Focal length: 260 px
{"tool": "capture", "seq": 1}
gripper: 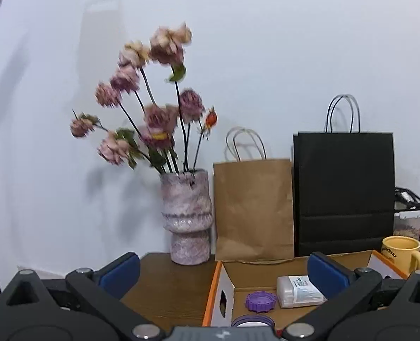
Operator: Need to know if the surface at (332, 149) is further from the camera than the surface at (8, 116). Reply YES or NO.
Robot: NO
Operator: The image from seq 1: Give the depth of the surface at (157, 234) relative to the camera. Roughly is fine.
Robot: 79 centimeters
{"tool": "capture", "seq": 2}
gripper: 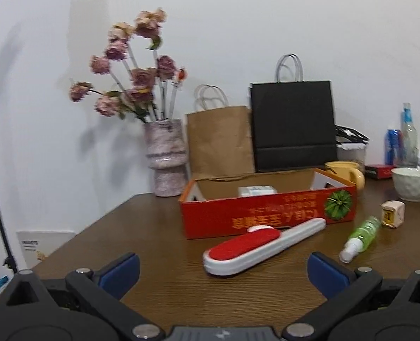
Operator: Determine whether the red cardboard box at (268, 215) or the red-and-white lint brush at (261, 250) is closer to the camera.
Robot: the red-and-white lint brush
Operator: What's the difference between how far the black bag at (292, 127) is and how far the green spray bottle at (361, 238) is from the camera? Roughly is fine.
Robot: 43 centimeters
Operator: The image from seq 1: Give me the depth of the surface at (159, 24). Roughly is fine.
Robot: 75 centimeters
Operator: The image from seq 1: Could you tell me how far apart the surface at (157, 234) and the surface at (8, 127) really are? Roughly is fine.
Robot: 86 centimeters
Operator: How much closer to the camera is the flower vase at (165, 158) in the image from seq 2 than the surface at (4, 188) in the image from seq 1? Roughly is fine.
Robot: 14 centimeters
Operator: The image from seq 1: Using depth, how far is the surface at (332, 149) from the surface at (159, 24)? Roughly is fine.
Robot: 65 centimeters
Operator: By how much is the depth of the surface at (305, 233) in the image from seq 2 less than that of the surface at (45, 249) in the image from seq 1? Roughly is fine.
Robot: 51 centimeters
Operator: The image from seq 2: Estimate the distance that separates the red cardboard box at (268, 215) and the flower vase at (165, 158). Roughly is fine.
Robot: 44 centimeters
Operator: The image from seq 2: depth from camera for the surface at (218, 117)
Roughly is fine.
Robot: 83 centimeters
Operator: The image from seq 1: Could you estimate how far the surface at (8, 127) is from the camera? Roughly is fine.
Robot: 92 centimeters
